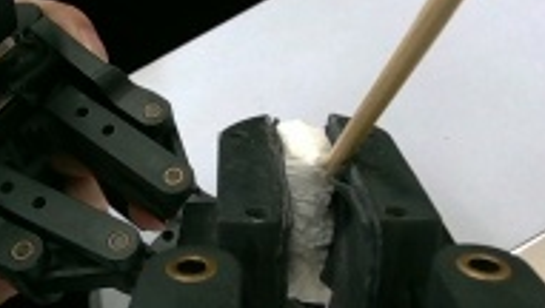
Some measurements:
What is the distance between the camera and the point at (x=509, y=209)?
0.235 m.
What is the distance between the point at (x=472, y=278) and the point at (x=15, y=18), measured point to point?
0.137 m.
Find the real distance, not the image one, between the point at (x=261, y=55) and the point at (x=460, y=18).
0.134 m.
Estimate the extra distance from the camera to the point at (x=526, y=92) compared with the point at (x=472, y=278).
0.207 m.
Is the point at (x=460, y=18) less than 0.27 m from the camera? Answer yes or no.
No.
